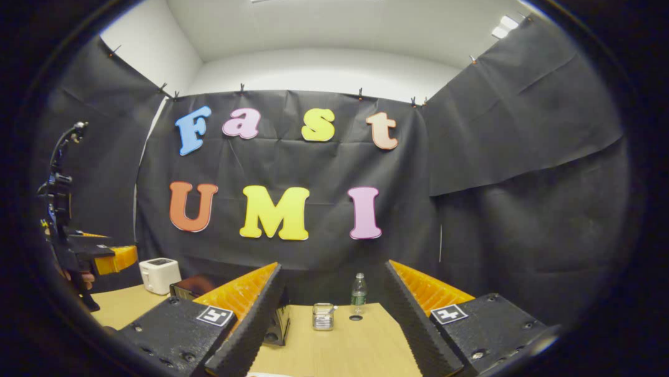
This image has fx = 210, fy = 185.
Now find how far the spot at (281, 175) is from the spot at (360, 210).
1: 0.114 m
2: 0.471 m
3: 0.232 m
4: 0.955 m
=> 2
Now find how far the spot at (182, 282) is from the spot at (430, 109).
1: 1.019 m
2: 1.721 m
3: 2.908 m
=> 2
Now find how far the spot at (345, 287) is from the spot at (347, 154).
1: 1.546 m
2: 0.827 m
3: 2.891 m
=> 2
Which is further into the scene, the spot at (347, 154) or the spot at (182, 282)?
1: the spot at (347, 154)
2: the spot at (182, 282)
=> 1
Can you tell how far the spot at (345, 287) is from the camera?
1: 0.294 m
2: 0.428 m
3: 0.624 m
4: 0.909 m
=> 4
Which one is more in the foreground, the spot at (490, 232) or the spot at (281, 175)?
1: the spot at (281, 175)
2: the spot at (490, 232)
=> 2
